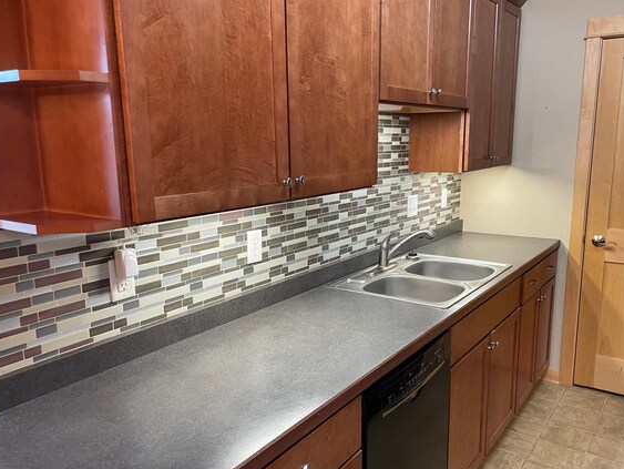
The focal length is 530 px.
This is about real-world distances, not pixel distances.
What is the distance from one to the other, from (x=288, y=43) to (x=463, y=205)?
2.23m

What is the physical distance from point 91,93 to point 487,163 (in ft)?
7.31

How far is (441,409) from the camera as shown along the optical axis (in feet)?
6.06

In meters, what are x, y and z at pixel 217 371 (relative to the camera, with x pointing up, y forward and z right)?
(-0.37, 1.43, -0.25)

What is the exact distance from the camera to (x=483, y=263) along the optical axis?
8.45ft

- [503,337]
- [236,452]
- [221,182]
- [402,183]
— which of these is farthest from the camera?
[402,183]

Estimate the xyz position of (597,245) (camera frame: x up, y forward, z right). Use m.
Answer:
(-0.06, 2.97, 1.62)

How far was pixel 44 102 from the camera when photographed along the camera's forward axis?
48.3 inches

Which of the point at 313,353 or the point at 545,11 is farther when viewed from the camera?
the point at 545,11

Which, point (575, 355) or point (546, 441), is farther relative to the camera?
point (575, 355)

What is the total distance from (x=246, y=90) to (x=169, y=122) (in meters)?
0.26

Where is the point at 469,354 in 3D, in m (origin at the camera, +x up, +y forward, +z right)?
(-0.46, 2.03, 0.61)

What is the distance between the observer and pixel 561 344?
3.18 metres

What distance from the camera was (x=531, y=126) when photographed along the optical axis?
3.09 meters

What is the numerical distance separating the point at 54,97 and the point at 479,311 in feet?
5.29

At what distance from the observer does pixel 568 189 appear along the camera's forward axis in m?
3.03

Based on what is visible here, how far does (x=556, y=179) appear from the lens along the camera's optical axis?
3051 mm

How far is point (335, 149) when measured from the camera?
1701 millimetres

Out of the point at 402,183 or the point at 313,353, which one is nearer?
the point at 313,353

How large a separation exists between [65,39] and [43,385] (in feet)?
2.67

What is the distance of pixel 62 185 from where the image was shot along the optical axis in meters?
1.25

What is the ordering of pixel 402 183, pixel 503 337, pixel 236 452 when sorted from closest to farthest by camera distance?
pixel 236 452
pixel 503 337
pixel 402 183

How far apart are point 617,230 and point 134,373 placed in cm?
266
